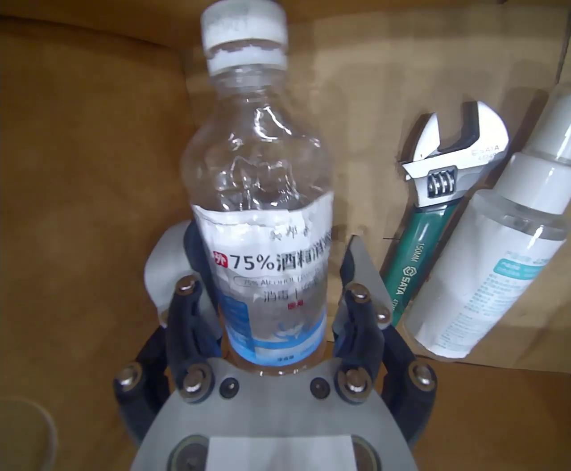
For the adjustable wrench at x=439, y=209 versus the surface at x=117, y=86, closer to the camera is the surface at x=117, y=86.
